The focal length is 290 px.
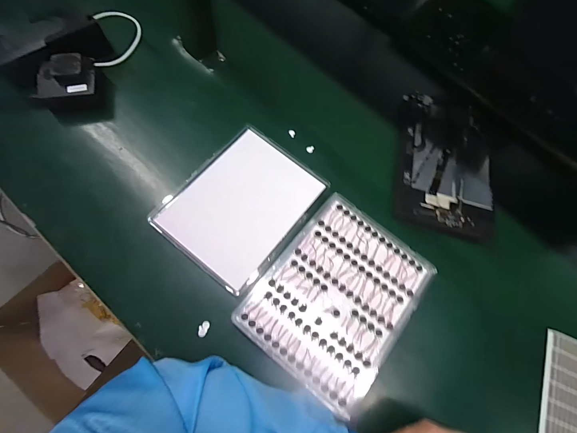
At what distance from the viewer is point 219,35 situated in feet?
1.655

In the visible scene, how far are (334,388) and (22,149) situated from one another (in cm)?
70.3

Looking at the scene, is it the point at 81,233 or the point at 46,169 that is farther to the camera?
the point at 46,169

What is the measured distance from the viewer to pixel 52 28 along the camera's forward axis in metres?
0.443

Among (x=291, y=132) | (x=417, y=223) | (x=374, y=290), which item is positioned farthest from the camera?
(x=291, y=132)

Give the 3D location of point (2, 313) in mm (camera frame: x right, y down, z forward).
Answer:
(-694, 235, 701)

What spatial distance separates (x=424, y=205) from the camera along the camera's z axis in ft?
1.408

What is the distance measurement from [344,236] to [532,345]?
1.002 ft

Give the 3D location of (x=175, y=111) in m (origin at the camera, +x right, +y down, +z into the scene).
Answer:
(-0.190, -0.177, 0.486)

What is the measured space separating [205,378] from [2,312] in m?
0.731

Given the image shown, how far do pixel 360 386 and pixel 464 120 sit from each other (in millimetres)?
464

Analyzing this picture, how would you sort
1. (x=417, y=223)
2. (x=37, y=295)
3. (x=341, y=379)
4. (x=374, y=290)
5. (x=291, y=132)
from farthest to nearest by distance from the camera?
1. (x=37, y=295)
2. (x=291, y=132)
3. (x=417, y=223)
4. (x=374, y=290)
5. (x=341, y=379)

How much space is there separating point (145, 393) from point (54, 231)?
246 mm

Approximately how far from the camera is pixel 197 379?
296mm

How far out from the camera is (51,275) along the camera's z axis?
2.581 ft

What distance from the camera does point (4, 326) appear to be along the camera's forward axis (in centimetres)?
76.6

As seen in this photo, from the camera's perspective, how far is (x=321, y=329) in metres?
0.343

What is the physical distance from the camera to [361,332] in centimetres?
34.7

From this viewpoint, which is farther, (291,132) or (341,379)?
(291,132)

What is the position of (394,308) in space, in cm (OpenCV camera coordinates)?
(13.2, 11.5, 35.9)

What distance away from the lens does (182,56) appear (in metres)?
0.503

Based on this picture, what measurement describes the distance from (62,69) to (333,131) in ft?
1.391
